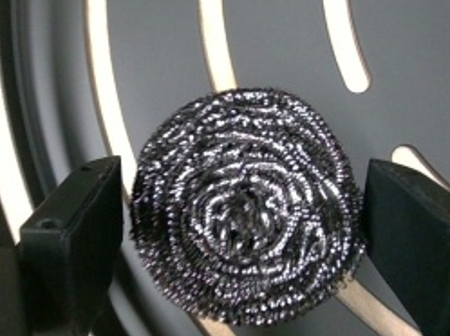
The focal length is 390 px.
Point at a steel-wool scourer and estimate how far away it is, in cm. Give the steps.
Location: (246, 208)
Endpoints: (184, 105), (303, 312)
Span in the image = √((303 − 184)² + (312 − 105)²) = 239 px
Real span ≈ 4.9 cm
Depth = focal length × real span ÷ span in the image = 390 × 4.9 ÷ 239 = 8.0 cm
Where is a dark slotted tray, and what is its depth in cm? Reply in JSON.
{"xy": [407, 46], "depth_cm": 12.0}
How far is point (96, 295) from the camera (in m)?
0.08
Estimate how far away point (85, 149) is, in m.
0.13
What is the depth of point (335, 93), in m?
0.12
